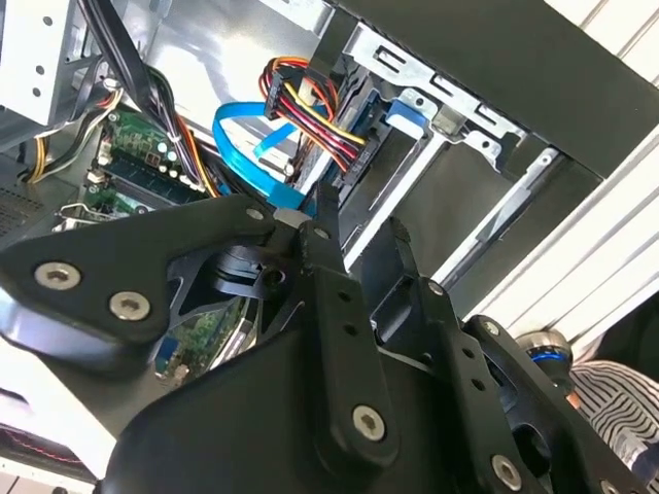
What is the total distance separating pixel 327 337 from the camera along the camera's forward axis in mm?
79

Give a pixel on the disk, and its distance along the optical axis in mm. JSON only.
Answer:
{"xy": [407, 111], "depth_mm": 174}

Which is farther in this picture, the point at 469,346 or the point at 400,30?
the point at 400,30

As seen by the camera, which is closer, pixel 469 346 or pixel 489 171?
pixel 469 346

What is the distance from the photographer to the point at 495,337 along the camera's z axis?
115 mm

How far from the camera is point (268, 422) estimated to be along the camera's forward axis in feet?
0.215

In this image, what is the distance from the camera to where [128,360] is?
0.067 m

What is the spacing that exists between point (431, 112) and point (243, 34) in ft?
0.644

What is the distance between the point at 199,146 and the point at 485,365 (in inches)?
9.83

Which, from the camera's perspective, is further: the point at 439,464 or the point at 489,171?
the point at 489,171

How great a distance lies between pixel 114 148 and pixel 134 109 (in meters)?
0.037

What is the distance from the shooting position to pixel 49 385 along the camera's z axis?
6.4cm

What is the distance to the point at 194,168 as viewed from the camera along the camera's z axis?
0.289 metres

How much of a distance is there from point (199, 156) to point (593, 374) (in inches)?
30.97

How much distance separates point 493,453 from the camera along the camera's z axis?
71 millimetres

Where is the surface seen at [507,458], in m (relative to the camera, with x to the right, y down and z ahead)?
(0.032, 0.038, 0.072)

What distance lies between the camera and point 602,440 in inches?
3.61

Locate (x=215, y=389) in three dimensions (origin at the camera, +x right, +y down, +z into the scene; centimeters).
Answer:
(-1.8, 2.4, 6.7)
